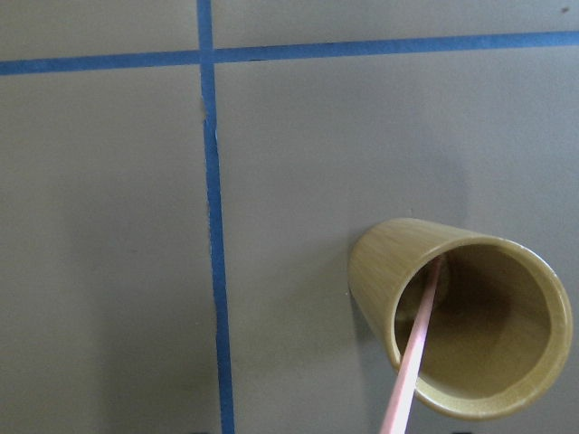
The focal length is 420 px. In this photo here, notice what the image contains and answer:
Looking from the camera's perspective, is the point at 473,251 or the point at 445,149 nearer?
the point at 473,251

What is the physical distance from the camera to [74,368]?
1.025 feet

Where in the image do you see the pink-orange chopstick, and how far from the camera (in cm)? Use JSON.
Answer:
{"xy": [418, 339], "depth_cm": 19.6}

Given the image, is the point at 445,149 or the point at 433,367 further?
the point at 445,149

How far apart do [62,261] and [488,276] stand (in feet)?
0.95

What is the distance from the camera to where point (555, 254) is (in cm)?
31.0

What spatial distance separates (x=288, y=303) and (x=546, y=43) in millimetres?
267

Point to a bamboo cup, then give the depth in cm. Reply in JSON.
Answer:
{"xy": [380, 271], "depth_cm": 21.5}

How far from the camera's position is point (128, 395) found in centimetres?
31.4

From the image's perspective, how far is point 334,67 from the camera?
30.1cm

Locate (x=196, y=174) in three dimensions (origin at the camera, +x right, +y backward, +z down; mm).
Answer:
(-68, -304, -30)

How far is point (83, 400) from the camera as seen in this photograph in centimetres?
31.4

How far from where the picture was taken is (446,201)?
0.31m

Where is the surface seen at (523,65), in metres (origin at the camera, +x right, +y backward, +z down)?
(0.168, -0.302, -0.109)

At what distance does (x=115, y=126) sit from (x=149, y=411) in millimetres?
214

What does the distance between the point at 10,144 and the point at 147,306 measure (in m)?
0.15

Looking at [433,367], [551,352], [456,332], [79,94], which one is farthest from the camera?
[79,94]

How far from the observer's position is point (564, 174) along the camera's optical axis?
307mm

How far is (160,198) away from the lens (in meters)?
0.30
